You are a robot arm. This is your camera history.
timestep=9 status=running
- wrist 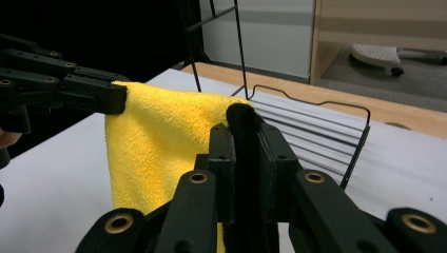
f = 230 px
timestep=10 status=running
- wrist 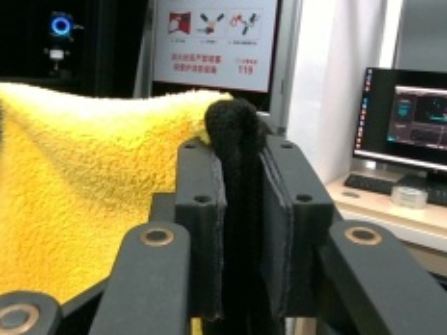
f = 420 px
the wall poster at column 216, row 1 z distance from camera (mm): 1445
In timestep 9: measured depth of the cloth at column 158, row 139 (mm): 166
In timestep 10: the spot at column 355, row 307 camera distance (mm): 61
